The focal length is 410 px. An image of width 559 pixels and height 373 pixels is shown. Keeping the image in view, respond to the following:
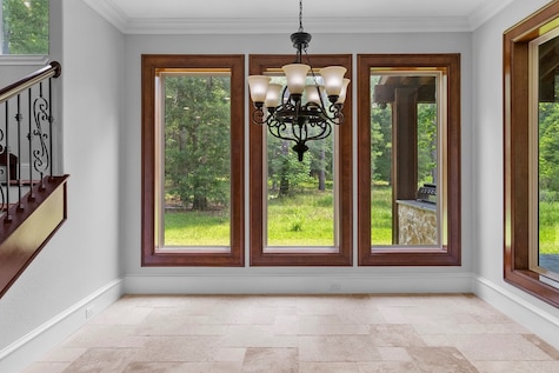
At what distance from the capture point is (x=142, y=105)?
4.39 meters

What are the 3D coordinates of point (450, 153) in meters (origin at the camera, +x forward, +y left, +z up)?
(4.39, -1.85, 0.36)

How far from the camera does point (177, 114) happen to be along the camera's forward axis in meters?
4.55

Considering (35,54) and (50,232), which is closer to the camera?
(50,232)

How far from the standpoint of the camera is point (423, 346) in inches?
120

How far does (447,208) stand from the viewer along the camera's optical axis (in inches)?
174

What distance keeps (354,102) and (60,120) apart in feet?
9.14

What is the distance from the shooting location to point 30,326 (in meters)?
2.87

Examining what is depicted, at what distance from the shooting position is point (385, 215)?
446 centimetres

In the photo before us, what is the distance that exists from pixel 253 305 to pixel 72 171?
6.69ft

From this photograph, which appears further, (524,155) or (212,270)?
(212,270)

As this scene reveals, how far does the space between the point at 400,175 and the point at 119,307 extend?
320cm

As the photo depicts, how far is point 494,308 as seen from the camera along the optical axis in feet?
12.6

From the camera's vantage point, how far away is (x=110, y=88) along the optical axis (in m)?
4.04

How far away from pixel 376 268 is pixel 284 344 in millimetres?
1655

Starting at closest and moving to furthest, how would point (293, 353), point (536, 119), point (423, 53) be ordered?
1. point (293, 353)
2. point (536, 119)
3. point (423, 53)

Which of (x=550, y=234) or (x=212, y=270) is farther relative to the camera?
(x=212, y=270)

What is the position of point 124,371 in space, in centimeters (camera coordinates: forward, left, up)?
(273, 102, -122)

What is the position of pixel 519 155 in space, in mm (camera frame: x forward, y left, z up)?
(3585, -2132, 273)

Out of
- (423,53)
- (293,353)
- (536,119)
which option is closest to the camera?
(293,353)

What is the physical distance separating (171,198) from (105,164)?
2.81 feet

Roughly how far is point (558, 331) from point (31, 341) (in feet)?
12.4

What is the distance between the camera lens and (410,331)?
3.35 metres
